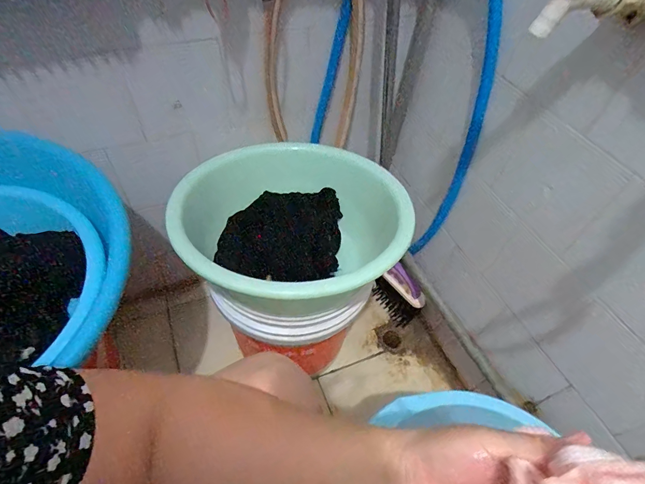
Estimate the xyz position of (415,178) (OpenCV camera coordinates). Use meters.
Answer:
(0.197, -0.134, 0.795)

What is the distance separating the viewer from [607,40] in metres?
0.413

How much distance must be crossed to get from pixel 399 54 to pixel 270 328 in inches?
21.06

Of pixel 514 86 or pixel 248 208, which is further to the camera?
pixel 248 208

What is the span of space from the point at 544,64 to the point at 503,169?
0.543 feet

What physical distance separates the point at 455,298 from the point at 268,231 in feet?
1.401

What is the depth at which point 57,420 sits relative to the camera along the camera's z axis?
224 mm

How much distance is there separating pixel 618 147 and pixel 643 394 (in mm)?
306

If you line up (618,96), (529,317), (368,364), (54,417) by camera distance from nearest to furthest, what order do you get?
(54,417), (618,96), (529,317), (368,364)

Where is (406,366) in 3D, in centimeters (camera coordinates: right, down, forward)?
(20.4, 30.6, 89.3)

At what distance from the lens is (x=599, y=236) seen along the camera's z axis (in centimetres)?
47.8

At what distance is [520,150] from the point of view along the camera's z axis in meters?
0.568

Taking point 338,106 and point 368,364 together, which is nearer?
point 338,106

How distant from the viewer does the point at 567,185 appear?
0.515m

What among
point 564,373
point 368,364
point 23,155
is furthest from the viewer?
point 368,364

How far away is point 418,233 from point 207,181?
480mm

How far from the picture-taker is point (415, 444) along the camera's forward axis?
9.79 inches

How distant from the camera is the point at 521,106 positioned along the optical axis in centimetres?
53.7

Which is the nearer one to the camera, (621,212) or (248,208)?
(621,212)

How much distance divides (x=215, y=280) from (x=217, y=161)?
27.0 cm

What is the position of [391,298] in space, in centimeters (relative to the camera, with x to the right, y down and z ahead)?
(18.1, 15.1, 96.5)

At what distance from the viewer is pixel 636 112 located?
408mm

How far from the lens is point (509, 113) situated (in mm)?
558
